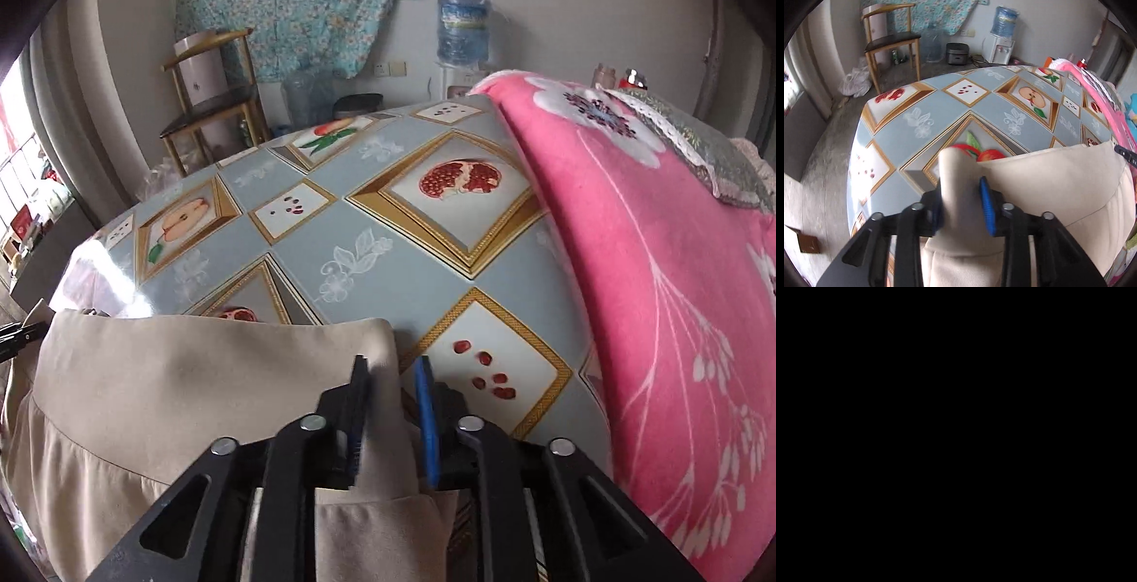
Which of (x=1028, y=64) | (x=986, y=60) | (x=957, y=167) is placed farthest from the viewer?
(x=1028, y=64)

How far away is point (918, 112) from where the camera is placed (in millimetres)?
185

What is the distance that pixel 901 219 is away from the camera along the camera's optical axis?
6.4 cm

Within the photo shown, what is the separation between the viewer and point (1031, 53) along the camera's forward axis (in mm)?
1334

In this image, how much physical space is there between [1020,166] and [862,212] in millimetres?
189

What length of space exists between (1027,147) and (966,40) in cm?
159.9

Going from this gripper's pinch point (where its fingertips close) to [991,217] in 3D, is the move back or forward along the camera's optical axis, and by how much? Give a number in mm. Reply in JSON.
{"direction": "back", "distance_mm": 55}

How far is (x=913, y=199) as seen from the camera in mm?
125

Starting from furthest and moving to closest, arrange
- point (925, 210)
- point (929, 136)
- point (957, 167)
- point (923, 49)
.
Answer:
point (923, 49) > point (929, 136) > point (957, 167) > point (925, 210)

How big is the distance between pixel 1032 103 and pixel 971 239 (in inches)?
9.85

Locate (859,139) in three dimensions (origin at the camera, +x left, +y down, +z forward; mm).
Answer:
(154, -14, 165)

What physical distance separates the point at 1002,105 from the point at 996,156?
10.0 centimetres

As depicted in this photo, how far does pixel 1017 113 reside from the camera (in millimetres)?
205

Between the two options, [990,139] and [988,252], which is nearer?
[988,252]

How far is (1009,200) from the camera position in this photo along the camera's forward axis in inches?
4.54

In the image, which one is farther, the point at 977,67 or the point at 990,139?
the point at 977,67

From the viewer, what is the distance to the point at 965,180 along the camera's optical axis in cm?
10.6

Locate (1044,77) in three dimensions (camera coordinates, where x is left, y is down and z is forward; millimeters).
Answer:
(-256, -217, 313)

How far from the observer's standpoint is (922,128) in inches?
6.75

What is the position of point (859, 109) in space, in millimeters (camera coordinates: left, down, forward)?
(755, -287, 774)

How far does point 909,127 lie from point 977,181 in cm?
11.6

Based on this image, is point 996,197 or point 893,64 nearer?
point 996,197

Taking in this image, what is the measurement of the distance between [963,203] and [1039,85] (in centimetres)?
34.4

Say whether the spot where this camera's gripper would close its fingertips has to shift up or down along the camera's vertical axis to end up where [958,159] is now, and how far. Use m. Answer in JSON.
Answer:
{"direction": "up", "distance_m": 0.025}

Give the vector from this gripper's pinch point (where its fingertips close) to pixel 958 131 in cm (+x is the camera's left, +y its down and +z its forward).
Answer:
(0.3, -5.6, 4.3)

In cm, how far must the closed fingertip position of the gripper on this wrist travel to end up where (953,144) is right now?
5.1

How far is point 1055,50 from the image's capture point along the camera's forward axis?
1221mm
